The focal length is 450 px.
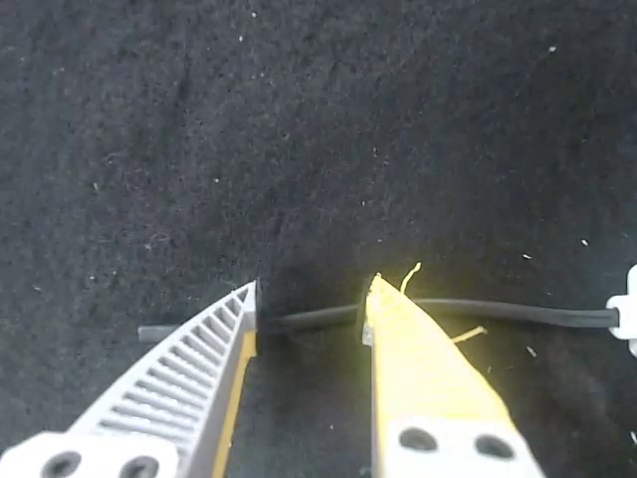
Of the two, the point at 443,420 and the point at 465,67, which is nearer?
the point at 443,420

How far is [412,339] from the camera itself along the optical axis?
0.099 metres

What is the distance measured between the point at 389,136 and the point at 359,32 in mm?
31

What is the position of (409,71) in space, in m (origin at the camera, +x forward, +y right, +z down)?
(0.128, 0.029, -0.046)

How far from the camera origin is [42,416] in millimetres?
127

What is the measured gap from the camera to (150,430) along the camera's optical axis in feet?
0.250

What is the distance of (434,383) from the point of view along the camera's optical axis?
8.6 centimetres

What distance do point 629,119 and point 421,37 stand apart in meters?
0.063

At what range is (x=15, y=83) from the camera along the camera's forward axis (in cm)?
12.7

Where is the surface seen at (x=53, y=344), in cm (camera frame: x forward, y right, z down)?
(12.7, -7.1, 3.1)

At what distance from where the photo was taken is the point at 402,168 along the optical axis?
128 millimetres

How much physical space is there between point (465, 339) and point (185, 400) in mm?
79

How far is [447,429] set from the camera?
0.074 metres

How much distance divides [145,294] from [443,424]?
0.283 feet

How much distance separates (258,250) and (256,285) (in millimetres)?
11

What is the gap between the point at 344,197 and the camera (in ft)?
0.418

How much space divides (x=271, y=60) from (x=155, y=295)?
0.241ft

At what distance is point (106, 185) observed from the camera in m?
0.127

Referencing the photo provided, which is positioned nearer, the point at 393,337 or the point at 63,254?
the point at 393,337

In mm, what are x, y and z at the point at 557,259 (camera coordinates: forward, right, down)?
(127, 70, 7)

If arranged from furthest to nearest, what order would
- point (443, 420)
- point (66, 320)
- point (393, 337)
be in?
point (66, 320)
point (393, 337)
point (443, 420)

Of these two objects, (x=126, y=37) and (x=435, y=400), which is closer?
(x=435, y=400)

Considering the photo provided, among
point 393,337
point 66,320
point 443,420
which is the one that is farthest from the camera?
point 66,320
